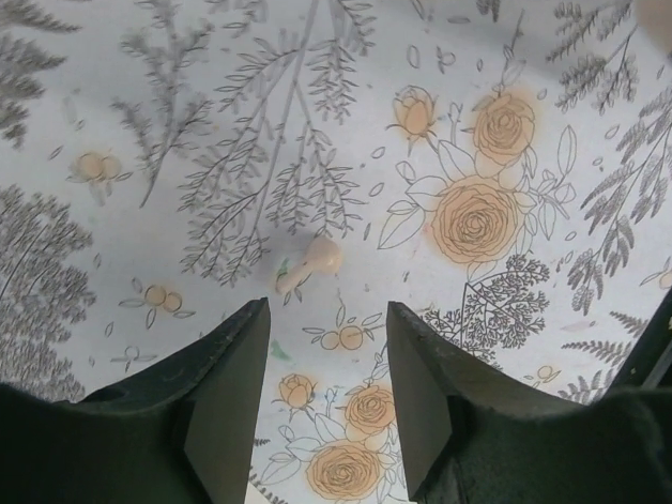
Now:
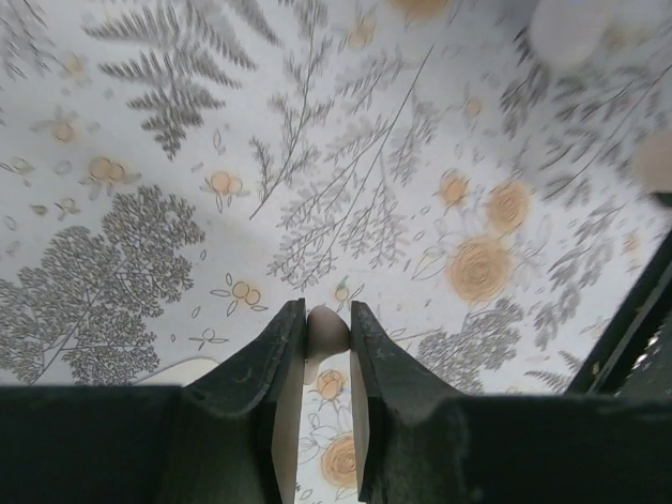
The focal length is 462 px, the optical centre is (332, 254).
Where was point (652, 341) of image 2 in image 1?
out of view
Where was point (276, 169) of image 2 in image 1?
[158, 136]
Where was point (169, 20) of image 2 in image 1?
out of view
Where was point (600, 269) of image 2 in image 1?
[664, 191]
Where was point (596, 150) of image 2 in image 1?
[637, 10]
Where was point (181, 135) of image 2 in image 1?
[22, 114]
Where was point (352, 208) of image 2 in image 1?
[273, 168]
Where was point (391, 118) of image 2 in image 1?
[301, 29]
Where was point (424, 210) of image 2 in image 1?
[377, 153]
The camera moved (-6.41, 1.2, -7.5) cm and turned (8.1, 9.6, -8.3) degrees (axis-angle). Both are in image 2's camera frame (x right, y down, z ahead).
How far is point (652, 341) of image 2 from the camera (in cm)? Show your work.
Same point in image 1: out of view, so can't triangulate
Depth by eye ≈ 32.5 cm
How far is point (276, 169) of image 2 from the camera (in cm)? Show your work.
Same point in image 1: (158, 136)
Lens distortion: small
With the camera's turn undone = (158, 136) rotated by (-8.1, -9.6, 8.3) degrees = (86, 167)
Disparity in x = 86 - 276 = -190 px
Pixels from centre = 86 - 332 = -246 px
Depth = (focal length * move right - pixels from centre * move ahead) / disparity = (462 * (-6.41) - (-246) * (-7.5)) / (-190) = (-2961.42 - 1845) / (-190) = -4806.42 / (-190) = 25.3 cm
